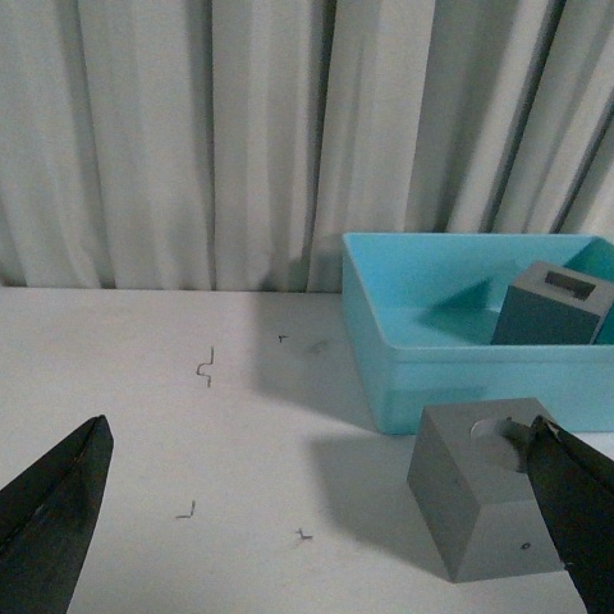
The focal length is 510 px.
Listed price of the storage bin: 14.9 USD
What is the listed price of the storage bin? 14.9 USD
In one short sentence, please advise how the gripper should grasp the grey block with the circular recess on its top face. Close the fingers on two opposite flat side faces and lift the block straight up.
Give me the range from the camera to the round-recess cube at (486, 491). 30.6 cm.
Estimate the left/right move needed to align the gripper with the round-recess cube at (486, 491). 12.7 cm to the right.
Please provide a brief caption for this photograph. Two grey blocks and a blue bin
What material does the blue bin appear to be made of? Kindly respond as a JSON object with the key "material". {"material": "plastic"}
